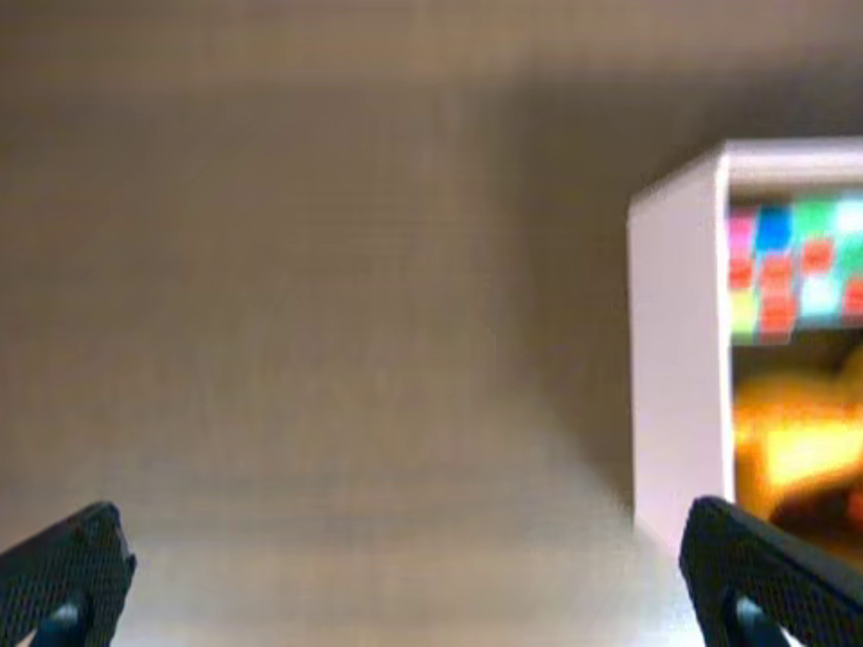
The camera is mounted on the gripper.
Aligning the TCP with the multicoloured checkered block requires a shift to the right.
The fingertips would come level with the multicoloured checkered block after a forward move of 8 inches.
